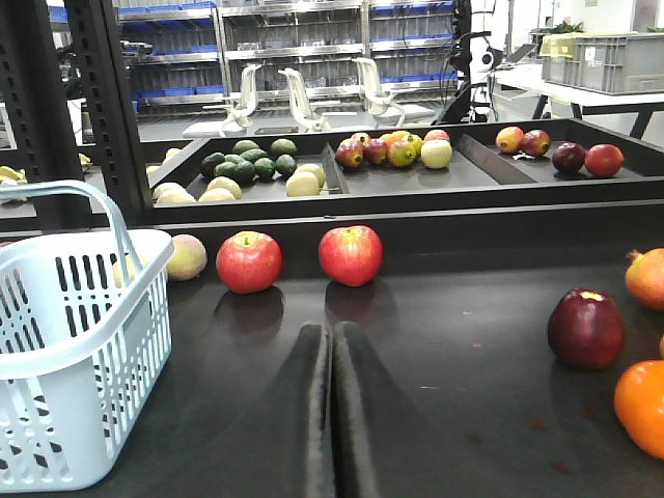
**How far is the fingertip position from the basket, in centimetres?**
32.7cm.

